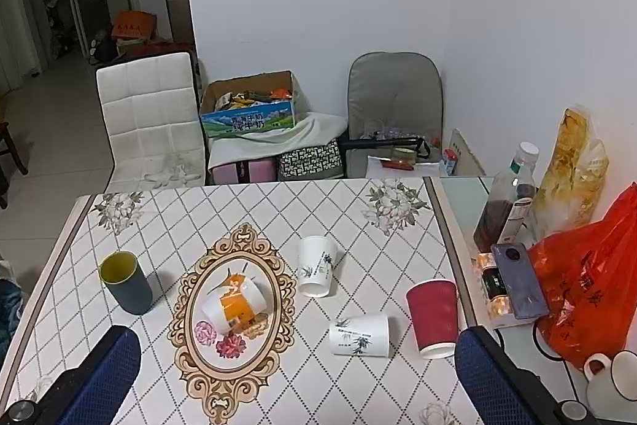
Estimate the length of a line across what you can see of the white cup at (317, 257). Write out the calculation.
Actual size ≈ 10.2 cm
Edges: (314, 296), (319, 236)
Size in the image = sqrt((319 - 314)^2 + (296 - 236)^2) = 60 px
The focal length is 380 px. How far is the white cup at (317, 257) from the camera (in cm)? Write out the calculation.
Depth = focal length * actual size / size in the image = 380 * 10.2 / 60 = 64.6 cm
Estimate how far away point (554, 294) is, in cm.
53.2
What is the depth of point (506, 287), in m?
0.56
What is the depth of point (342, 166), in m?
1.42
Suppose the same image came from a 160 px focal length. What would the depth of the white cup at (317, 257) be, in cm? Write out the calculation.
Depth = focal length * actual size / size in the image = 160 * 10.2 / 60 = 27.2 cm
